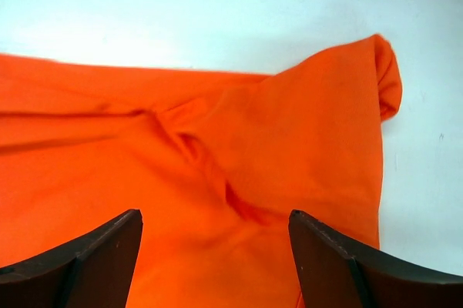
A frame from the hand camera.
- Is the orange cloth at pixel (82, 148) right of the gripper or left of it?
- Left.
- Camera distance of the orange cloth?
- Approximately 21.7 cm.
